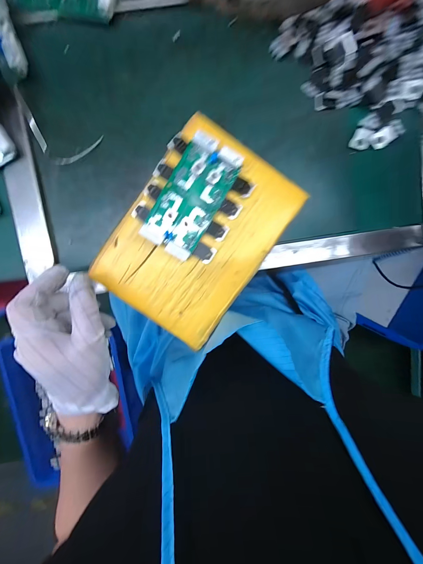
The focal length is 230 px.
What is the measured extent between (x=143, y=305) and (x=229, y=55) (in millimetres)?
272

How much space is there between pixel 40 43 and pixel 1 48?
35mm

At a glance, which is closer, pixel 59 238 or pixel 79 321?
pixel 79 321

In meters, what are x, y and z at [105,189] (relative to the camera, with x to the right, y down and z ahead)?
(-0.113, -0.099, 0.249)

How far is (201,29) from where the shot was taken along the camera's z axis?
232 millimetres

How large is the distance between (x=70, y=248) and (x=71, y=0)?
0.230 meters

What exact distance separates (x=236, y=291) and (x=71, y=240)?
186 mm

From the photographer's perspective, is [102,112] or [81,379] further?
[102,112]

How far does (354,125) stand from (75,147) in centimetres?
29.1

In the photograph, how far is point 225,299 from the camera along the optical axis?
0.790 feet

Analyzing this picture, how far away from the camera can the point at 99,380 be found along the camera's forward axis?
0.716 feet

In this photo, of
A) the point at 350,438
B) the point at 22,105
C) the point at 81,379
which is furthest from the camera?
the point at 22,105

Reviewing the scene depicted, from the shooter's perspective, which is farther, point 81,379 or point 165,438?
point 81,379

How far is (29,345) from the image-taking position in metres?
0.193

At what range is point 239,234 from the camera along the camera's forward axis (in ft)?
0.773

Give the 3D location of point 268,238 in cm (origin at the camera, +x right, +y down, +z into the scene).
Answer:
(5.8, -4.5, 23.8)

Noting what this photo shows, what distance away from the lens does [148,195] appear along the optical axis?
0.753 ft

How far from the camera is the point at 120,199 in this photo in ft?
0.825

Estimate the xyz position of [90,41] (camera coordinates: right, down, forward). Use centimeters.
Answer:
(-12.0, -23.7, 23.0)

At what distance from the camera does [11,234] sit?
243 mm

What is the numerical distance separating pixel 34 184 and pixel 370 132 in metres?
0.351

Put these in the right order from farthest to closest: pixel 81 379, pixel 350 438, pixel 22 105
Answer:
pixel 22 105, pixel 81 379, pixel 350 438

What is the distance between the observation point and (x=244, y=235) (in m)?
0.236
